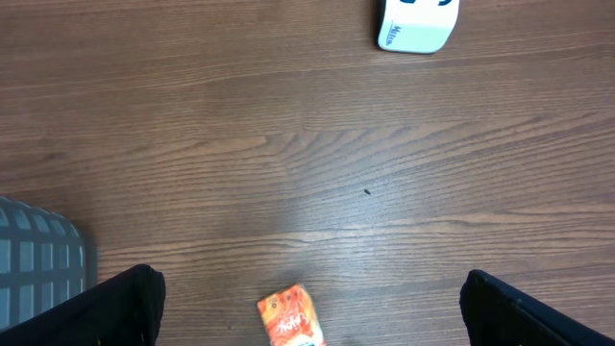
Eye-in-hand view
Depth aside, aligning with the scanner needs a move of 13.2 centimetres right and 7.2 centimetres up.
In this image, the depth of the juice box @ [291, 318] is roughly 32.0 centimetres.
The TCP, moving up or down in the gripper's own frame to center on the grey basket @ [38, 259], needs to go 9.8 centimetres down.
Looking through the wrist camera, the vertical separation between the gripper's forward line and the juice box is 20.2 centimetres down.
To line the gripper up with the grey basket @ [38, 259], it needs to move 21.6 centimetres left.
